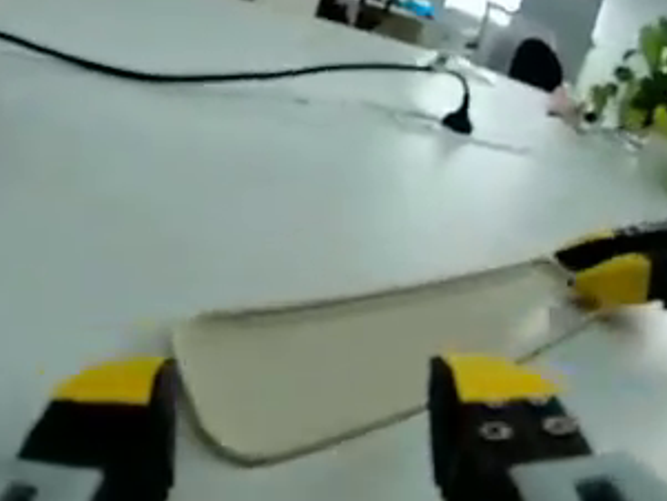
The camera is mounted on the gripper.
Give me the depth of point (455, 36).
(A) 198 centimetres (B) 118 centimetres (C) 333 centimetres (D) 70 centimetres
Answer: C
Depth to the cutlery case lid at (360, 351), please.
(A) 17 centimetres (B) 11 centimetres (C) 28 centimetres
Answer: A
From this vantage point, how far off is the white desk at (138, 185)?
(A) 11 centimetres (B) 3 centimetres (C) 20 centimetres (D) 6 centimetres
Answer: C
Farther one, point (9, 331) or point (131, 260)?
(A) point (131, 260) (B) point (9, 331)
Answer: A
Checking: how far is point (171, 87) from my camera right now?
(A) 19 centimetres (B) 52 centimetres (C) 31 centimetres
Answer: C
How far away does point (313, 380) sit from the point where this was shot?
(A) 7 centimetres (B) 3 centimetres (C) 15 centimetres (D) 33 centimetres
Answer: C
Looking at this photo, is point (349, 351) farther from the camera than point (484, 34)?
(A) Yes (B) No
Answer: B
